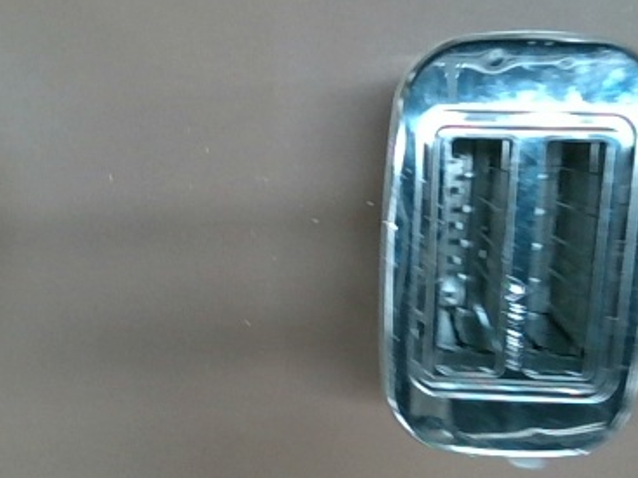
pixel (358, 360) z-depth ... 58.9cm
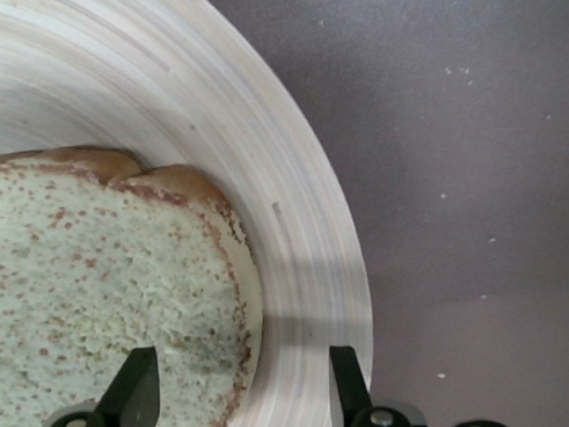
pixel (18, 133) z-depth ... 17.6cm
